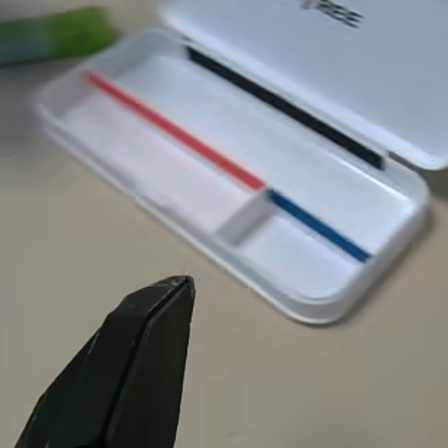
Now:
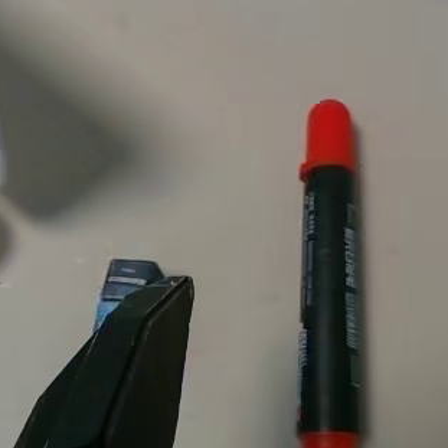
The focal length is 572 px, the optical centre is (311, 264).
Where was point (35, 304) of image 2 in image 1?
out of view
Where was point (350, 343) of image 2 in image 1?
out of view
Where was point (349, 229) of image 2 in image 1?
out of view
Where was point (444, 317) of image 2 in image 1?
out of view
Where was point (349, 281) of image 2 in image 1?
out of view
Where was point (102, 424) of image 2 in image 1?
on the gripper
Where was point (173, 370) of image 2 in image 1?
on the gripper
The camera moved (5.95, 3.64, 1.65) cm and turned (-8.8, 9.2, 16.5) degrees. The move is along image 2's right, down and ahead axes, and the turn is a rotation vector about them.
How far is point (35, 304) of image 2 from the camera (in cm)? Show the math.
In image 1: out of view, so can't triangulate
Estimated depth ≈ 19.1 cm
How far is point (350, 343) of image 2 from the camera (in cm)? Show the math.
In image 1: out of view, so can't triangulate
Estimated depth ≈ 17.1 cm
